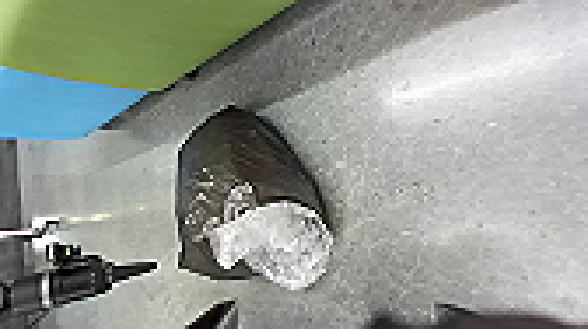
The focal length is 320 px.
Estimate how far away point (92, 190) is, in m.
1.402
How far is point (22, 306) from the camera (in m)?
0.503
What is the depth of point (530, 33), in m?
0.430
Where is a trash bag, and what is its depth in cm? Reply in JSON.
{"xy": [253, 215], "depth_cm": 51.3}
